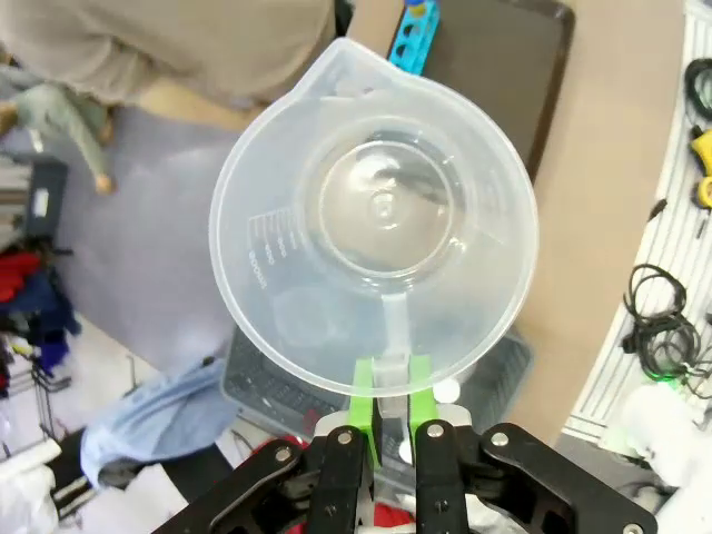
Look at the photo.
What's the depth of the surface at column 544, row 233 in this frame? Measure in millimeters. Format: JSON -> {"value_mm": 607}
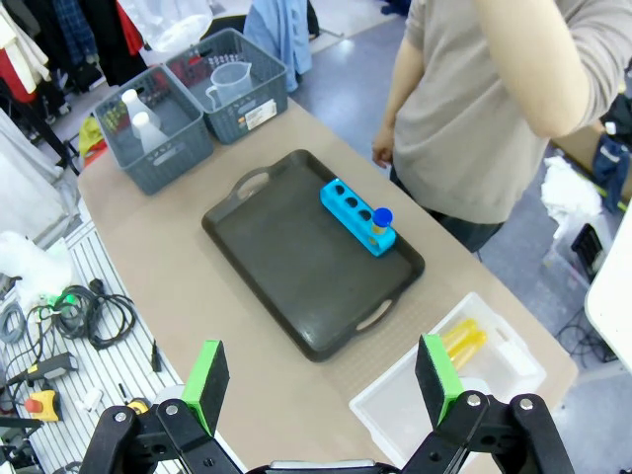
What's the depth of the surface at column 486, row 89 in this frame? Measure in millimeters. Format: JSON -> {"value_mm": 524}
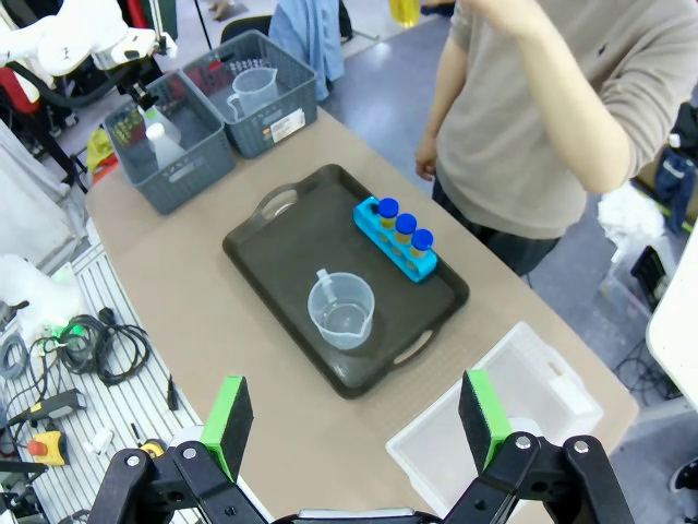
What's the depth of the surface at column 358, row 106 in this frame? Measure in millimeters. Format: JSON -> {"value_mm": 2132}
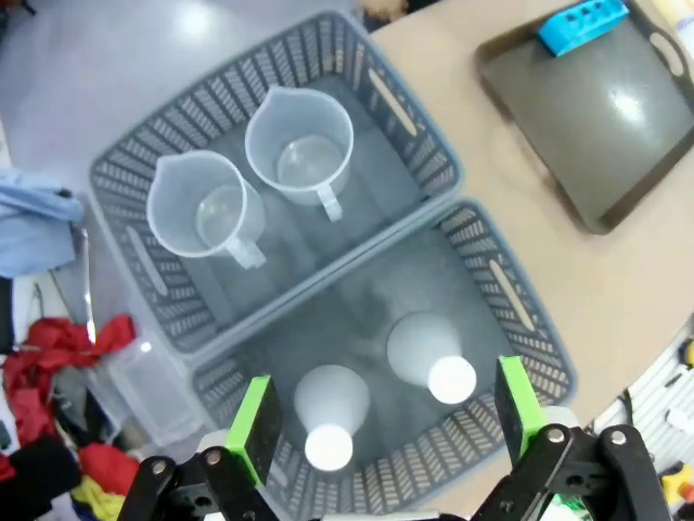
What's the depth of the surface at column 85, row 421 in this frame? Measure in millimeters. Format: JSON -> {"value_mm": 1137}
